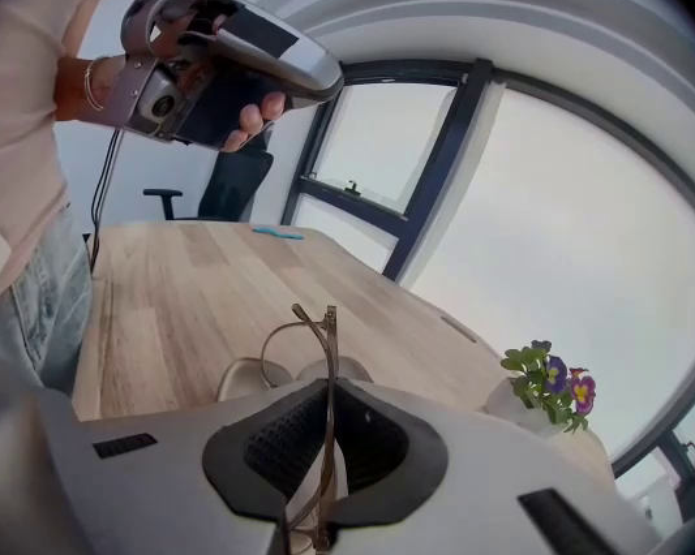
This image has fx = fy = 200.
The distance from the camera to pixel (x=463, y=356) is 40 cm.
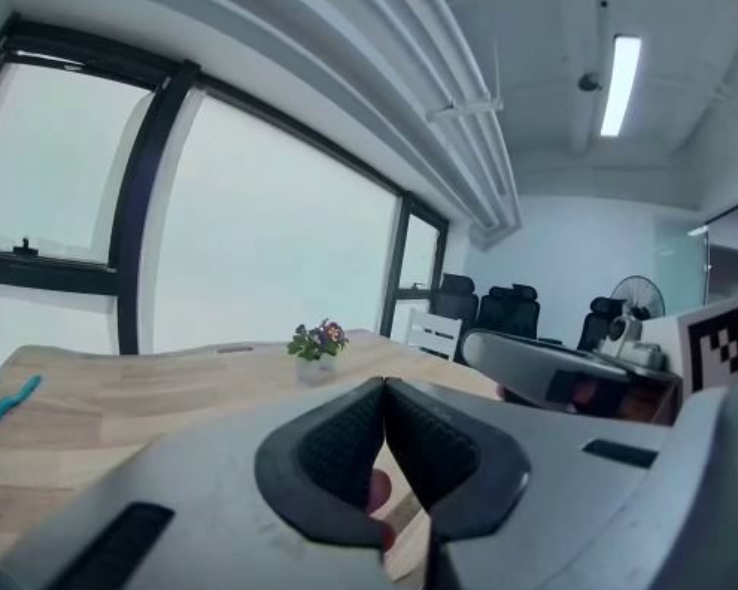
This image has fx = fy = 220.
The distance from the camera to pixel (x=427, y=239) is 227 cm.
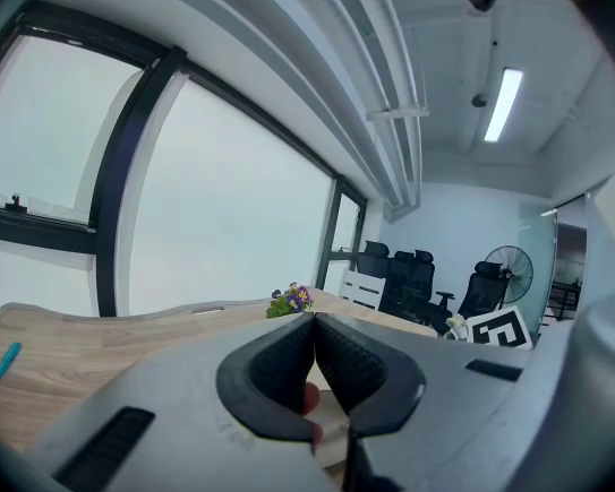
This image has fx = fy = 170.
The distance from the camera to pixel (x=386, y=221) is 296 cm.
